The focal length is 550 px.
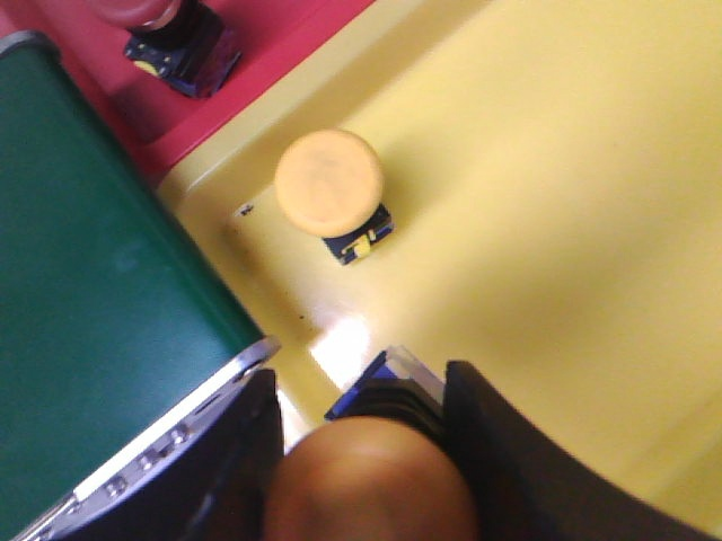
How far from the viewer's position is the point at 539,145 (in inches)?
10.33

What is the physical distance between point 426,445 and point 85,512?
0.533 feet

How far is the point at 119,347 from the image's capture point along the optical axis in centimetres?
19.4

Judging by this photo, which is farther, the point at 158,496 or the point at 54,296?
the point at 54,296

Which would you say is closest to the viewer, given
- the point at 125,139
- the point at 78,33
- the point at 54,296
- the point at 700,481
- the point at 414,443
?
the point at 414,443

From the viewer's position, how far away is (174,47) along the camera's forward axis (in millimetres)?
241

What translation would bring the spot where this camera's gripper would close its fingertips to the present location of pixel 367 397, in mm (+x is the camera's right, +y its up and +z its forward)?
(-1, 0, 10)

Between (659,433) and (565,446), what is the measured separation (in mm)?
39

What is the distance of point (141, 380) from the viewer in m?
0.192

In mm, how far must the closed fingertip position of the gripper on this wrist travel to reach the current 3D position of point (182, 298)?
104

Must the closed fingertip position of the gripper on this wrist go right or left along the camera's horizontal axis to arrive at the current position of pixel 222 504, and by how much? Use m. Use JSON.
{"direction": "left", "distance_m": 0.020}

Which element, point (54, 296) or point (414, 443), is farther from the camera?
point (54, 296)

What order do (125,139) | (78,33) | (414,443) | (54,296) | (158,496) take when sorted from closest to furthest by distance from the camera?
(158,496), (414,443), (54,296), (125,139), (78,33)

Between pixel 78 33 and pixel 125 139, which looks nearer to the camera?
pixel 125 139

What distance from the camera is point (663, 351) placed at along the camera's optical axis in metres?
0.243

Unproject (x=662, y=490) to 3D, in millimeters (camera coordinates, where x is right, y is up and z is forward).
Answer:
(127, -97, 233)

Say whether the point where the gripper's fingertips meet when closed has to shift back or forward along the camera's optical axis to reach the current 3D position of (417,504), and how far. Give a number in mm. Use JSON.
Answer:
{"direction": "back", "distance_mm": 28}

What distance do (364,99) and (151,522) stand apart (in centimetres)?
23.5

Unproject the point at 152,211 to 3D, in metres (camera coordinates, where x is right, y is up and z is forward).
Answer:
(-0.076, 0.017, 0.207)

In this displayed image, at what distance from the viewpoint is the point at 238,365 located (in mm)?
191

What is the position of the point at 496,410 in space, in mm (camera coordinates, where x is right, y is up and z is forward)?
(23, -25, 91)

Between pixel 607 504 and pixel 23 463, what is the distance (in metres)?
0.195

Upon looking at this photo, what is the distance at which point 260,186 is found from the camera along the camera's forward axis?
0.888ft

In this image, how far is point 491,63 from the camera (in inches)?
10.67

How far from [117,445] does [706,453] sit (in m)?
0.231

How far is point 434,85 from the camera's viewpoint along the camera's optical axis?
27.2 cm

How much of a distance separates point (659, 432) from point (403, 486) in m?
0.196
